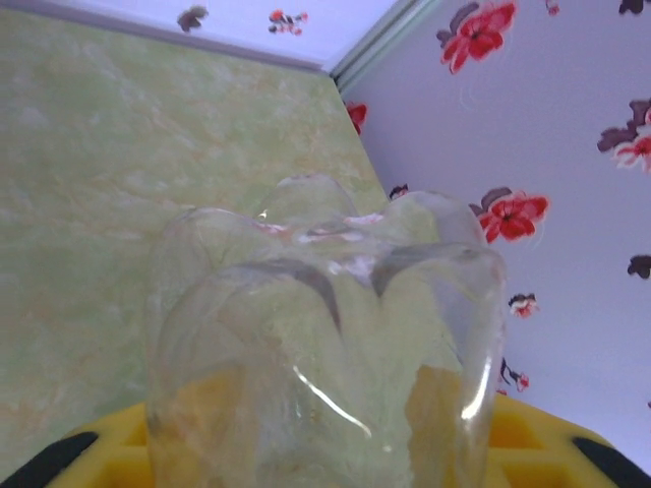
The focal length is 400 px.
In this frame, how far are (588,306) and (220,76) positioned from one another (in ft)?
1.940

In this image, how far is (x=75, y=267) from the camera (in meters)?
0.319

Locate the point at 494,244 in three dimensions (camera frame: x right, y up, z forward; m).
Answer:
(0.266, -0.001, 0.626)

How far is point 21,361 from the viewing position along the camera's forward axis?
0.274m

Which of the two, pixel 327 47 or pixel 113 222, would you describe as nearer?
pixel 113 222

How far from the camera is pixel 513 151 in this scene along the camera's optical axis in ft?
1.923

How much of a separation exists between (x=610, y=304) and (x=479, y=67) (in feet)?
1.263

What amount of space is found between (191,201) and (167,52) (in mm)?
200

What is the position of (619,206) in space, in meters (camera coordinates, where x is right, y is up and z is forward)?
(0.382, 0.048, 0.513)

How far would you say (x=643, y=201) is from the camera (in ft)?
1.630

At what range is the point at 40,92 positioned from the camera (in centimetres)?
35.6

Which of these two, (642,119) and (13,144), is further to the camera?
(642,119)

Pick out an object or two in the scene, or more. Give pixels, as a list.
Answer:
- clear bottle (326, 336)

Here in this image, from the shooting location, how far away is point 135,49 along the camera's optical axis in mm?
444

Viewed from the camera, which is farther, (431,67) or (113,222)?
(431,67)

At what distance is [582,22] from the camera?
0.505 meters

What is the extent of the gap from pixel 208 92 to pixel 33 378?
35.9cm

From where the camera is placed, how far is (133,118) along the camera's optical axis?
40.8 cm
